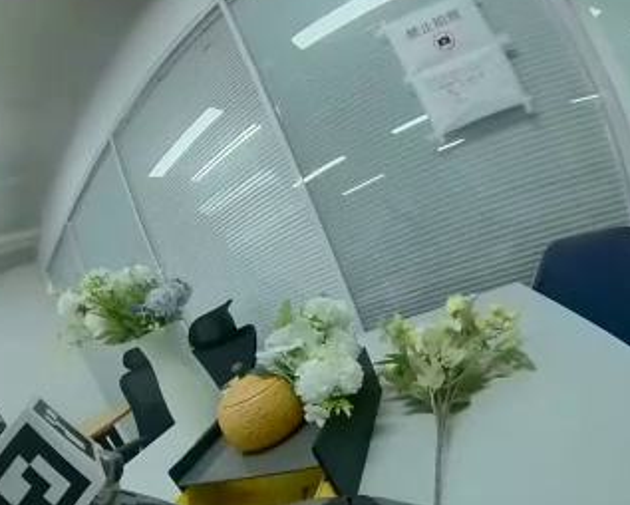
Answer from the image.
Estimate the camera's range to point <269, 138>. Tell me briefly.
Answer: About 1.307 meters from the camera.
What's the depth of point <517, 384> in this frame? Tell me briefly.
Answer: Around 0.278 meters.
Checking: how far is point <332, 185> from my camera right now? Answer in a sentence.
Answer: I'd say 1.192 meters.
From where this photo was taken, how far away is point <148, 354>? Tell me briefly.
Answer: Approximately 0.419 meters.
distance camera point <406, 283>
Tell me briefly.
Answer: 1.081 meters, roughly.
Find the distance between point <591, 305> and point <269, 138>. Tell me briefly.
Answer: Straight line: 1.271 meters.
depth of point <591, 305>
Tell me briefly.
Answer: Looks like 0.550 meters.
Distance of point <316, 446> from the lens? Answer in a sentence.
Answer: Point <316, 446> sits about 0.204 meters away.
